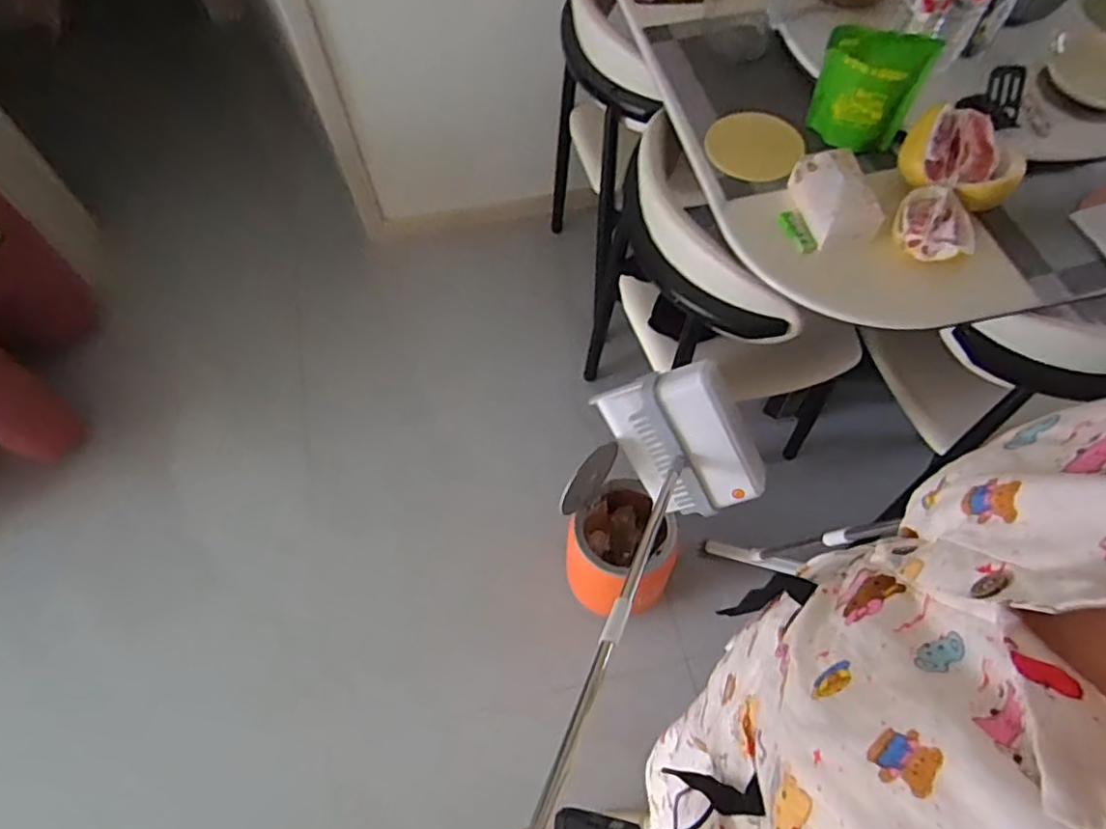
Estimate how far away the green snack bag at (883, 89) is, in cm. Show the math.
Endpoints: (890, 29), (852, 153)
Actual size: about 19.3 cm
Size in the image = sqrt((890 - 852)^2 + (153 - 29)^2) = 130 px
Focal length: about 630 px
Distance from the camera = focal length * actual size / size in the image = 630 * 19.3 / 130 = 93.5 cm
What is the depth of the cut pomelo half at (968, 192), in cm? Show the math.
Endpoints: (907, 132), (1023, 179)
Actual size: about 17.9 cm
Size in the image = sqrt((1023 - 907)^2 + (179 - 132)^2) = 125 px
Distance from the camera = focal length * actual size / size in the image = 630 * 17.9 / 125 = 90.2 cm
